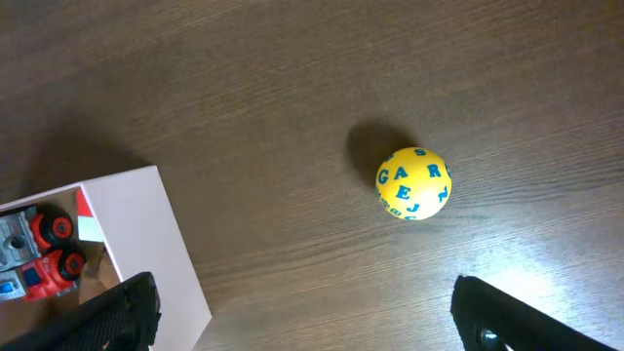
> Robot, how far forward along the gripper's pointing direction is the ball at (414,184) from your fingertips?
16.3 cm
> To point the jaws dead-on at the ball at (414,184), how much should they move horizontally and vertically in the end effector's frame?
right: 8.6 cm / down: 4.5 cm
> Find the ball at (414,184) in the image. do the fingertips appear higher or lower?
lower
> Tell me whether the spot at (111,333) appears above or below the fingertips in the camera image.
below
